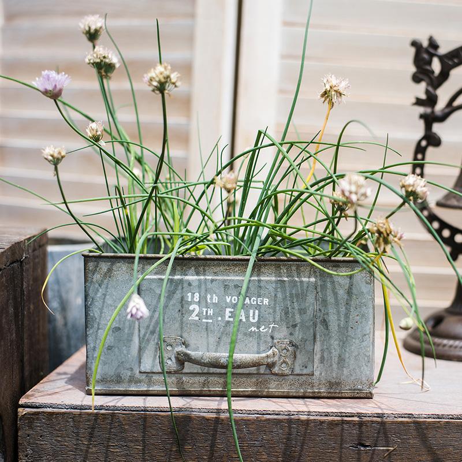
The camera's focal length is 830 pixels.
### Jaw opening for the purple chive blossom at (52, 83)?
about 1.0 inches

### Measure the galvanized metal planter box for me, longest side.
about 8.5 inches

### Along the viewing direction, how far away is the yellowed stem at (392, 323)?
about 24.1 inches

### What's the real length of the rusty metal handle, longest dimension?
about 4.0 inches

